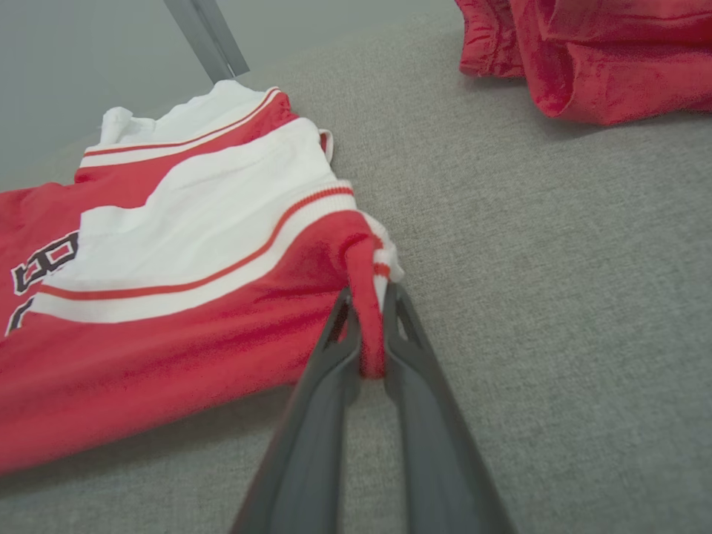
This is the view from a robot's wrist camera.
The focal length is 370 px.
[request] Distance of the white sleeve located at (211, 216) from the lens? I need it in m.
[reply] 0.17m
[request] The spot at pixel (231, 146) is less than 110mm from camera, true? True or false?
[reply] false
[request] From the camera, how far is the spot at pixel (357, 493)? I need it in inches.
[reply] 4in
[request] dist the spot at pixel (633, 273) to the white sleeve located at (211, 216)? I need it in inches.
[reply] 7in
